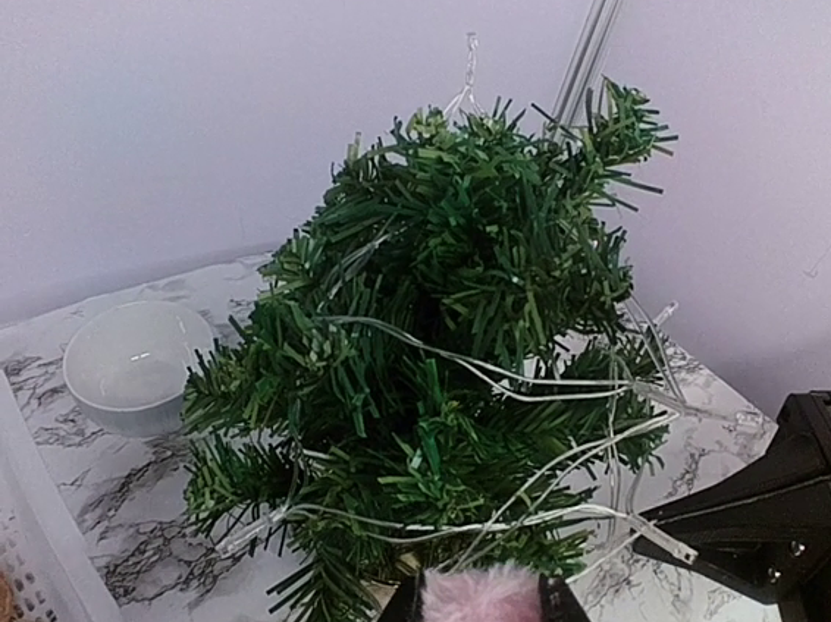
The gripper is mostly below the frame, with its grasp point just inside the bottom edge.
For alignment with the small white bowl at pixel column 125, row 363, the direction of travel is left.
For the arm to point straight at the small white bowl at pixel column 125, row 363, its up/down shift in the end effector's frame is 65 millimeters down.
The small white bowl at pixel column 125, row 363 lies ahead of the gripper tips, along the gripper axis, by 224 millimeters.
